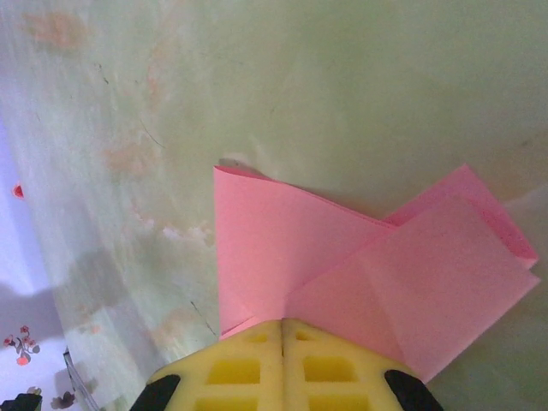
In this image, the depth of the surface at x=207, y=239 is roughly 5 in.
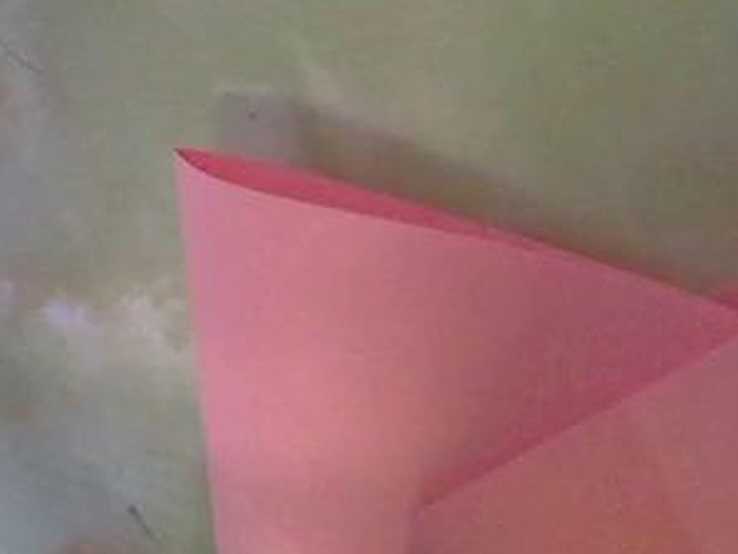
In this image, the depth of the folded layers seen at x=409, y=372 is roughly 3 in.
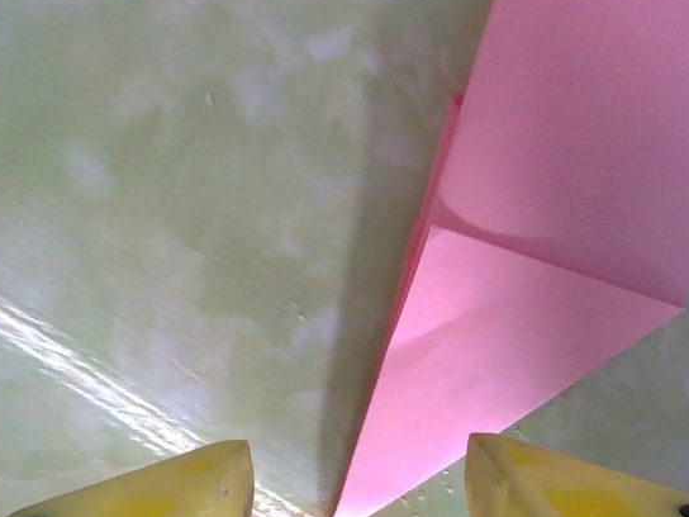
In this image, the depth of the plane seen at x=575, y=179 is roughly 6 in.
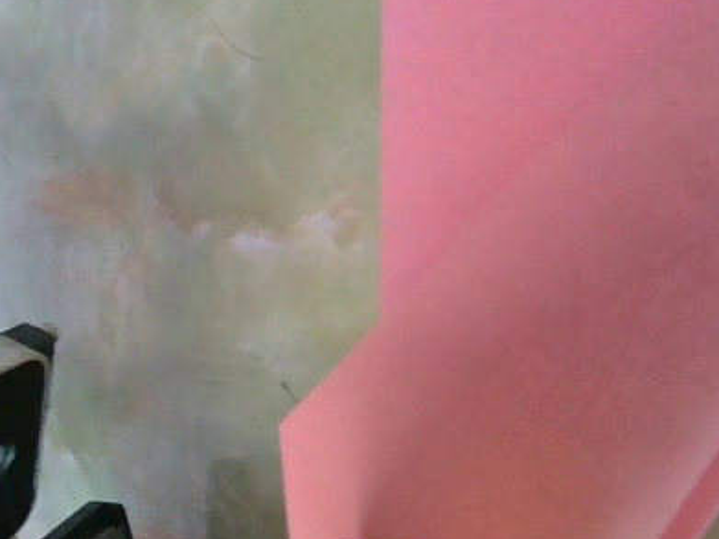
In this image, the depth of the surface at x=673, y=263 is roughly 3 in.
